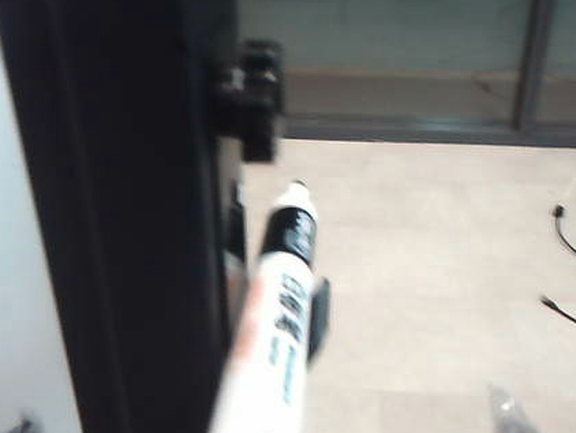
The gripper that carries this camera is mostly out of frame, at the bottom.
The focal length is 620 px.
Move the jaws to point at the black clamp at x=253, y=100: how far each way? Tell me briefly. Roughly 4 millimetres to the left and 39 millimetres up.
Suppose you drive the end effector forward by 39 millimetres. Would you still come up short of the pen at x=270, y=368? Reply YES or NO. NO
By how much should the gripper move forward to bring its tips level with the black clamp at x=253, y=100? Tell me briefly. 36 millimetres ahead.
